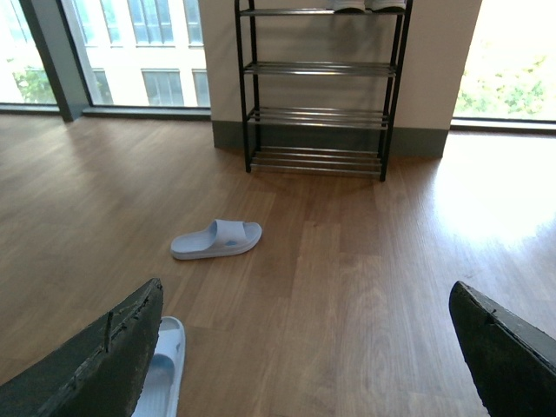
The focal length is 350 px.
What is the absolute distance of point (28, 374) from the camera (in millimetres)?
61

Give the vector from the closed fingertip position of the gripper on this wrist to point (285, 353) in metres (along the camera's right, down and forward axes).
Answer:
(0.006, 0.246, 0.558)

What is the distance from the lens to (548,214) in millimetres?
1062

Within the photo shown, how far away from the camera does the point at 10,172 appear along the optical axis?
1.278 m

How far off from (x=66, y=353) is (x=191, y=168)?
4.307ft

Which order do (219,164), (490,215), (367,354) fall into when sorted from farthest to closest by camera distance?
(219,164)
(490,215)
(367,354)

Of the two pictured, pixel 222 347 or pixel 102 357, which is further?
pixel 222 347

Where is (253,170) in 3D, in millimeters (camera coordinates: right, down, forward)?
(-95, -159, 1319)

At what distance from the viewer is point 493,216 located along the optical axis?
104.8 cm

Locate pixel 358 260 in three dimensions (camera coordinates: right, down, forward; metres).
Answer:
(0.204, 0.121, 0.880)

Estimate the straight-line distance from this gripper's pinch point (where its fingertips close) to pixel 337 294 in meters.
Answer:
0.713

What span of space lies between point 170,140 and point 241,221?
75.5 centimetres

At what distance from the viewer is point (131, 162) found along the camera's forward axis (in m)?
1.362

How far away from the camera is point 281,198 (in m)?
1.143

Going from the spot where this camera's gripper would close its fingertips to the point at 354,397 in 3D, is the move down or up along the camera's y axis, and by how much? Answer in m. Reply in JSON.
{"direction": "down", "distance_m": 0.293}

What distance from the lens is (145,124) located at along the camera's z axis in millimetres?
1761

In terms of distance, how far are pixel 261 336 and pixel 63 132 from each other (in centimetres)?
150.9

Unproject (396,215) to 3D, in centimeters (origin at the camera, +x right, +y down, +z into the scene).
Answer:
(36.3, 0.8, 105.9)

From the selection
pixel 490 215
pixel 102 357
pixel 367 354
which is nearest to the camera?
pixel 102 357

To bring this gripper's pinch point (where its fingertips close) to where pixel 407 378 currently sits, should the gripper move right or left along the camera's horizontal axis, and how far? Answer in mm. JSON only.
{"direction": "right", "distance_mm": 222}

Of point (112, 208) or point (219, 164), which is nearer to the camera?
point (112, 208)

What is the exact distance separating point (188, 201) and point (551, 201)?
3.892ft

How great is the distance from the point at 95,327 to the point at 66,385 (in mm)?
16

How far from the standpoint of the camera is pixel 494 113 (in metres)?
1.658

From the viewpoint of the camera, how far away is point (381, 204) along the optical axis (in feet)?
3.643

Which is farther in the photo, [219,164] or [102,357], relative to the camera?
[219,164]
